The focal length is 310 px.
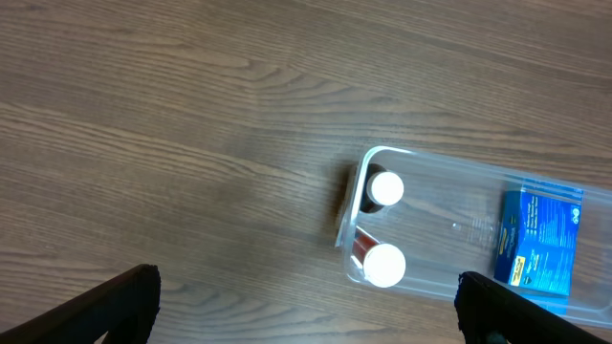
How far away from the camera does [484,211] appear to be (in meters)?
0.40

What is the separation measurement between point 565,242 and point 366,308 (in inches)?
9.81

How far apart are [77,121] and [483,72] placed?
1.688 ft

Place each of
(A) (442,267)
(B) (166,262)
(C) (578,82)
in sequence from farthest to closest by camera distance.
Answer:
(C) (578,82)
(A) (442,267)
(B) (166,262)

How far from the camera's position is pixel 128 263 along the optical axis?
36.4cm

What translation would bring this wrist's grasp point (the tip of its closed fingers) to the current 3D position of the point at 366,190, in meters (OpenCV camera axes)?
(0.055, -0.018, 0.188)

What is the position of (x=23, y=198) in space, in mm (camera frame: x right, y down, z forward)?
(-331, 30, 358)

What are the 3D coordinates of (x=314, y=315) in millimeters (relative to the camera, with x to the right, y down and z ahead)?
(8, 174, 377)

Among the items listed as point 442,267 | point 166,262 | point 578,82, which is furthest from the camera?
point 578,82

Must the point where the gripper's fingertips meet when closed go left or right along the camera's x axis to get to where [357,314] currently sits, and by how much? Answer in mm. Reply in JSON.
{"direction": "right", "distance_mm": 62}

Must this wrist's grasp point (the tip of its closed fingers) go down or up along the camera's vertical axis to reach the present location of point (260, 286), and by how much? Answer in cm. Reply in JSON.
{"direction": "down", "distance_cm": 10.3}

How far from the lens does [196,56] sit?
1.252 ft

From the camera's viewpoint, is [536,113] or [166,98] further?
[536,113]

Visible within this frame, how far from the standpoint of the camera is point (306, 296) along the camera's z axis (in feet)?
1.24

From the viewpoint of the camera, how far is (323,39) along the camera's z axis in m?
0.40

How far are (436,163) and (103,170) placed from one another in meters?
0.41

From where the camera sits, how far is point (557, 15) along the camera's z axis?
0.42m

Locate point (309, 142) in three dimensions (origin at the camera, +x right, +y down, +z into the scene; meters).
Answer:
(0.003, -0.037, 0.387)

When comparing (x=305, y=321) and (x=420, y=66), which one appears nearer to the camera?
(x=305, y=321)

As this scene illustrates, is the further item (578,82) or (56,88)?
(578,82)

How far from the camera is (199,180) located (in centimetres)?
37.4

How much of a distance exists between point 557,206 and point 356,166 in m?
0.24

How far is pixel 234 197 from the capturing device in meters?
0.38

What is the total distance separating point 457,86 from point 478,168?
11.1cm

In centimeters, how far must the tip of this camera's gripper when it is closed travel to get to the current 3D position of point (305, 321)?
31.7

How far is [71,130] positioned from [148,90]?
0.10m

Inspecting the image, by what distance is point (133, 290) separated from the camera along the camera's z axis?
0.267 feet
